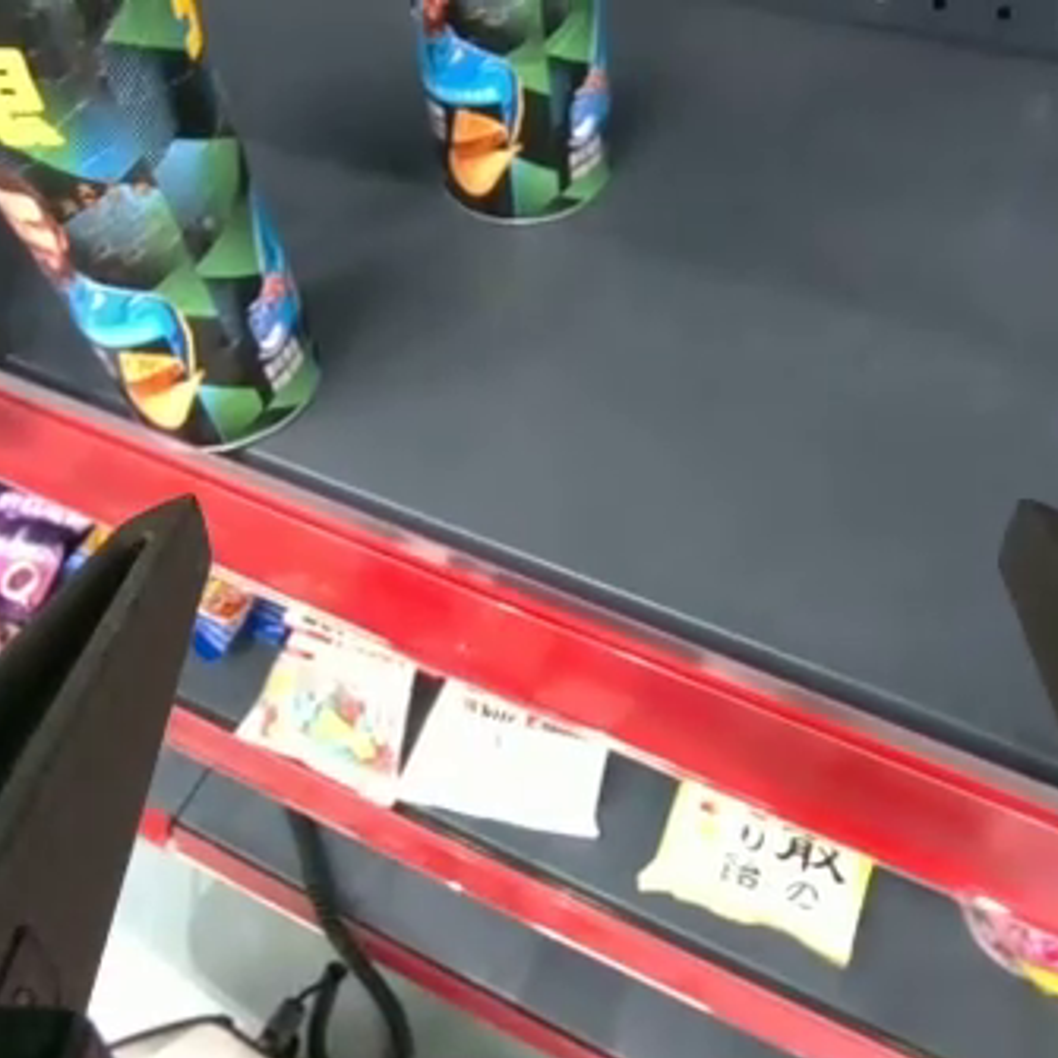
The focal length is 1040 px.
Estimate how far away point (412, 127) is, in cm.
42.0
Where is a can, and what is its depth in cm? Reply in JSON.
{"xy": [71, 93], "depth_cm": 22.1}
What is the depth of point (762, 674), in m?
0.272
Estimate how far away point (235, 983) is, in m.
1.114
